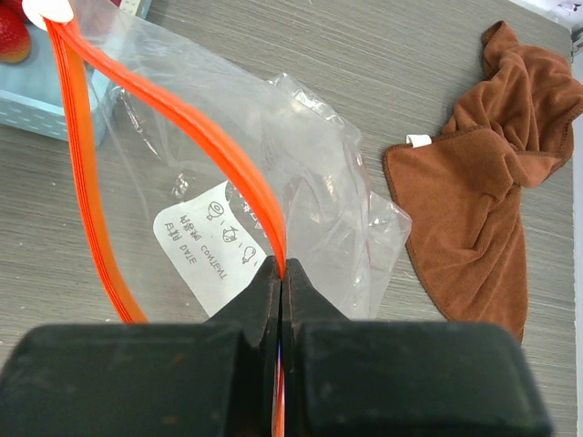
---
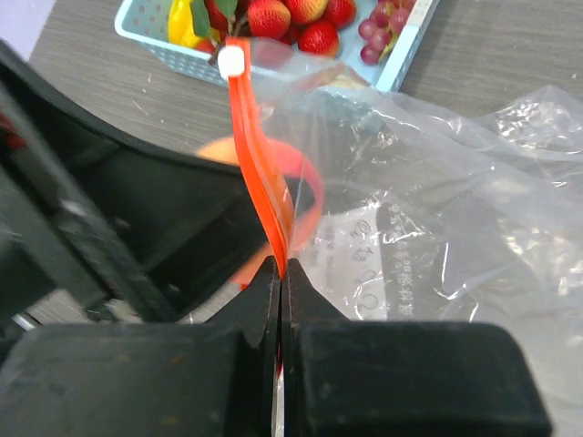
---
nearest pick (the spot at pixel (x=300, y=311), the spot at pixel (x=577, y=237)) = The spot at pixel (x=300, y=311).
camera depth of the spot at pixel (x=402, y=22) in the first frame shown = 17 inches.
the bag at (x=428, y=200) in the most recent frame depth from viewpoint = 13 inches.
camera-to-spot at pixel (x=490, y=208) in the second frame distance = 12 inches.
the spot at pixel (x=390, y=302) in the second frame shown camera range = 12 inches.
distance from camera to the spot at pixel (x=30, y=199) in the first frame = 11 inches.
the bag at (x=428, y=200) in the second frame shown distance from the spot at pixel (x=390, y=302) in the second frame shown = 4 inches.
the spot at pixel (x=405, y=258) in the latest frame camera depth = 13 inches.
